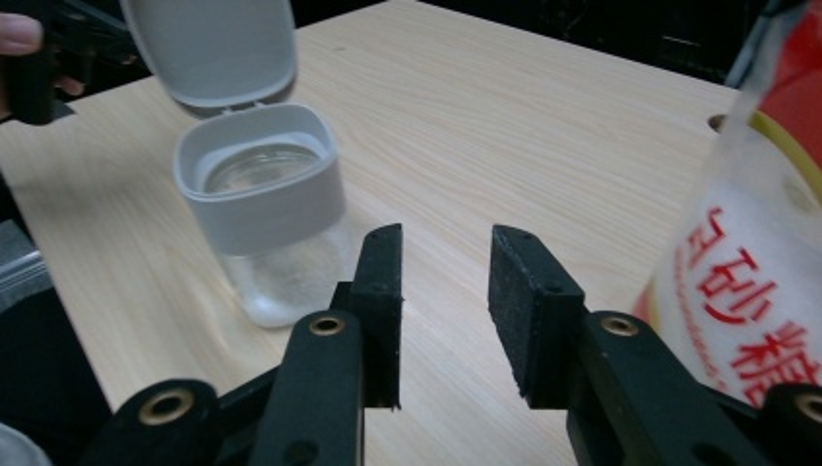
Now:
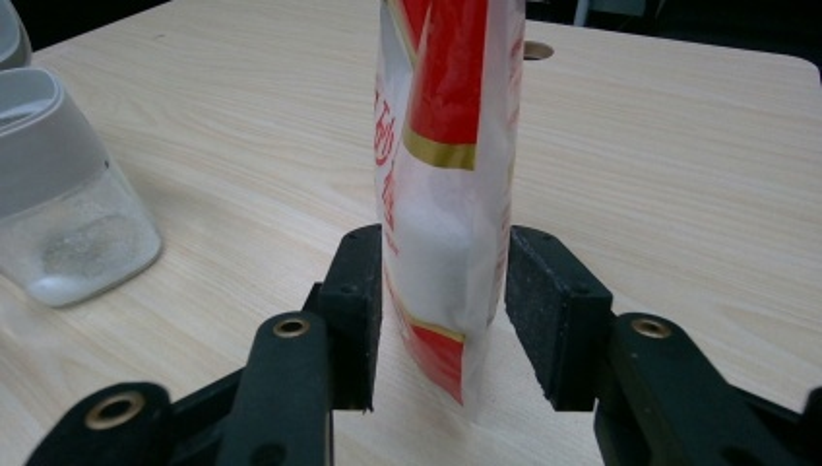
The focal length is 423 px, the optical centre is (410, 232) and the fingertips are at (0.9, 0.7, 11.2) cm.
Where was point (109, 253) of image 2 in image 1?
[318, 287]
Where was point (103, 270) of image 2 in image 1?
[307, 301]
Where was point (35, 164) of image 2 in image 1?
[301, 210]
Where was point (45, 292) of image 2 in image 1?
[257, 311]
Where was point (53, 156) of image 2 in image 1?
[314, 204]
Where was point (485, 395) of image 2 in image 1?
out of view
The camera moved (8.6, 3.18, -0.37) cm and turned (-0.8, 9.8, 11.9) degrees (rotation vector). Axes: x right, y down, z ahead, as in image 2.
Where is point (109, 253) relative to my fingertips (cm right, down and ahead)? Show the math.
In image 1: (318, 287)
Lens distortion: small
Corrected for the turn = (318, 287) rotated by (0.8, -9.8, -11.9) degrees = (253, 310)
Disparity in x = 253 - 109 = 144 px
Pixels from centre = 253 - 410 = -157 px
Depth = (focal length * move right - pixels from centre * move ahead) / disparity = (423 * 8.6 - (-157) * (-0.37)) / 144 = (3637.8 - 58.09) / 144 = 3579.71 / 144 = 24.9 cm
Right of the camera ≈ -17.9 cm
Down from the camera ≈ 1.2 cm
Offset = (right, down, depth) - fingertips = (-17.9, 1.2, 24.9) - (0.9, 0.7, 11.2) = (-18.8, 0.5, 13.7) cm
Between the fingers? no
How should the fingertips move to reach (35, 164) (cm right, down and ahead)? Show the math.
In image 1: (301, 210)
Lens distortion: small
Corrected for the turn = (301, 210) rotated by (0.8, -9.8, -11.9) degrees = (217, 235)
Disparity in x = 217 - 35 = 182 px
Pixels from centre = 217 - 410 = -193 px
Depth = (focal length * move right - pixels from centre * move ahead) / disparity = (423 * 8.6 - (-193) * (-0.37)) / 182 = (3637.8 - 71.41) / 182 = 3566.39 / 182 = 19.6 cm
Right of the camera = (x - centre x) * depth / focal length = (35 - 410) * 19.6 / 423 = -17.4 cm
Down from the camera = (y - centre y) * depth / focal length = (164 - 232) * 19.6 / 423 = -3.2 cm
Offset = (right, down, depth) - fingertips = (-17.4, -3.2, 19.6) - (0.9, 0.7, 11.2) = (-18.3, -3.9, 8.4) cm
Between the fingers? no
